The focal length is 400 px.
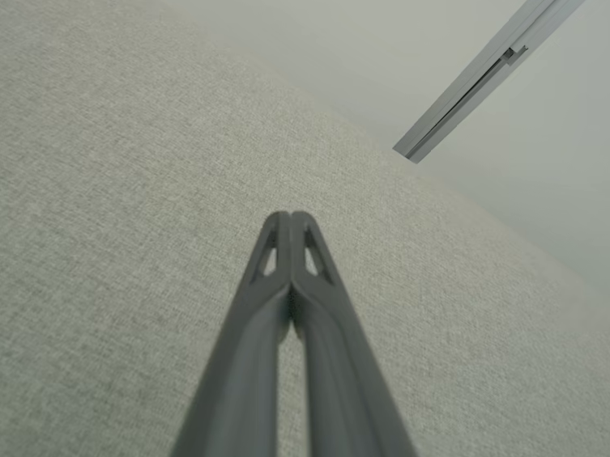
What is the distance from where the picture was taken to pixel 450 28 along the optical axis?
60.0 centimetres

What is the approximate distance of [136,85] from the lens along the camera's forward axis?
10.02 inches

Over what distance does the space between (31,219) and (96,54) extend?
15.0 cm

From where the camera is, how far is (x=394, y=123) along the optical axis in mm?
712

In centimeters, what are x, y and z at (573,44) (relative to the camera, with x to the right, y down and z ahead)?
(41.8, -28.6, 59.2)

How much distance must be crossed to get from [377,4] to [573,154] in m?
0.431

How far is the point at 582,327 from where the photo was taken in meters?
0.362

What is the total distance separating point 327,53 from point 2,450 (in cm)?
66.7

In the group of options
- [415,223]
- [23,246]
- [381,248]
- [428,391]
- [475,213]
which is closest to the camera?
[23,246]

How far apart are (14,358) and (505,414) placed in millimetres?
244

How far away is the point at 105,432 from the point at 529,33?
0.725 m

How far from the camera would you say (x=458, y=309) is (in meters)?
0.276

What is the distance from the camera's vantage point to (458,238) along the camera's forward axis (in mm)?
349

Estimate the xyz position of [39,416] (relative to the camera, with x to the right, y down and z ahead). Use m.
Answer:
(-0.085, 0.060, 0.128)

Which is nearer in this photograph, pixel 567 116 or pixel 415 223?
pixel 415 223

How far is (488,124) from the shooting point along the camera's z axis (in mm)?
694

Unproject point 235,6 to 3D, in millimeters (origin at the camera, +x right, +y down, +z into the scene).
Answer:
(-118, -380, 647)

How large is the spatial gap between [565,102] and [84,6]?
0.702m

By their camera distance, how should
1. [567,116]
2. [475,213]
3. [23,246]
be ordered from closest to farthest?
[23,246], [475,213], [567,116]

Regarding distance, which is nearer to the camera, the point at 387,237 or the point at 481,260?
the point at 387,237

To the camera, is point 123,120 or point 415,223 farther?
point 415,223

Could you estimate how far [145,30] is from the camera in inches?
12.46

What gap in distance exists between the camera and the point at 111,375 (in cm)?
14.5
